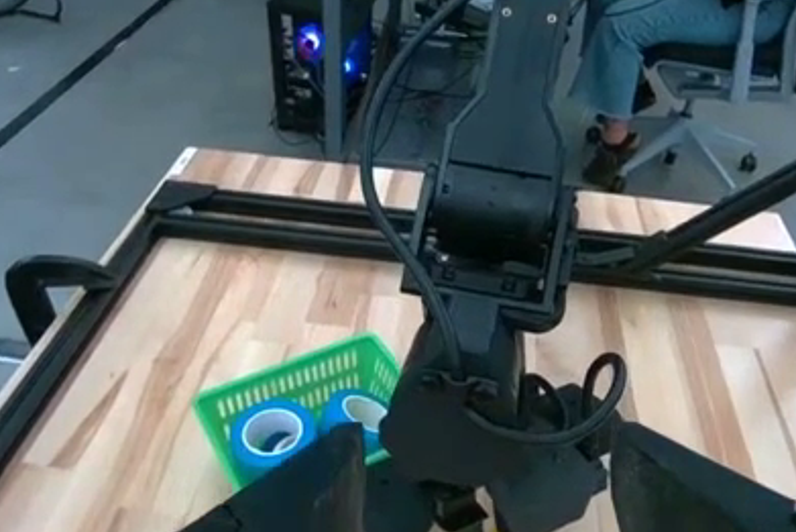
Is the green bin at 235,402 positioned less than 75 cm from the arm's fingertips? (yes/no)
Yes
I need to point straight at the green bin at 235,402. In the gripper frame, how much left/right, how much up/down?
Left: 15.9 cm; down: 16.2 cm
